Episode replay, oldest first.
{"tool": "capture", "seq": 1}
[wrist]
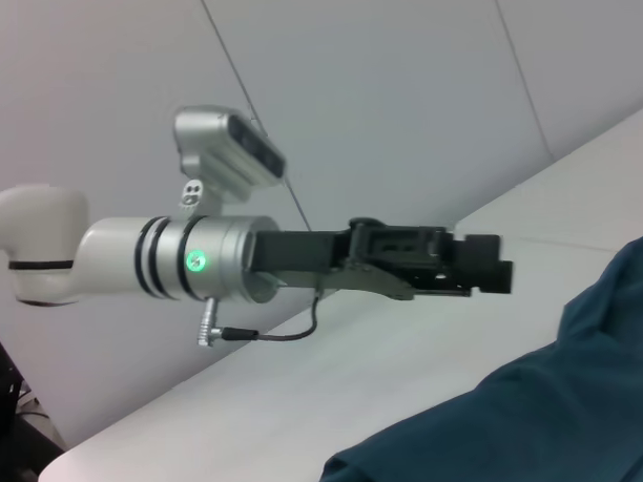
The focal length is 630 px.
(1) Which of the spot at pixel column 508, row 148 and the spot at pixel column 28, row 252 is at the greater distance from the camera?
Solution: spot at pixel column 508, row 148
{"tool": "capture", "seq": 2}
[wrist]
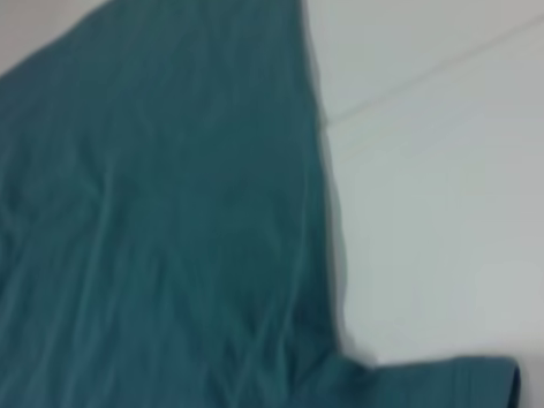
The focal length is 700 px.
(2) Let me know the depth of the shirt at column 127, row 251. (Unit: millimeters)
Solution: 411
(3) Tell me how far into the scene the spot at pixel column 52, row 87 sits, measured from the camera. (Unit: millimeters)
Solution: 610
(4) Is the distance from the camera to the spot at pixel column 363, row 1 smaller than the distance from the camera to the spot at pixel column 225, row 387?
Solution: no
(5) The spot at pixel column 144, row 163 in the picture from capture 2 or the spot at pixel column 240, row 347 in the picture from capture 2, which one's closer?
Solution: spot at pixel column 240, row 347 in the picture from capture 2
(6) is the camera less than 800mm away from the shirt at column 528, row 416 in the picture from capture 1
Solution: yes
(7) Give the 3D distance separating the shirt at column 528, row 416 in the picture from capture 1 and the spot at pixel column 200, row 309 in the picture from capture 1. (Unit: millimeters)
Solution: 515
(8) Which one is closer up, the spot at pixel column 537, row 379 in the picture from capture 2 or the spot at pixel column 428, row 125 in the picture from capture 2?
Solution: spot at pixel column 537, row 379 in the picture from capture 2
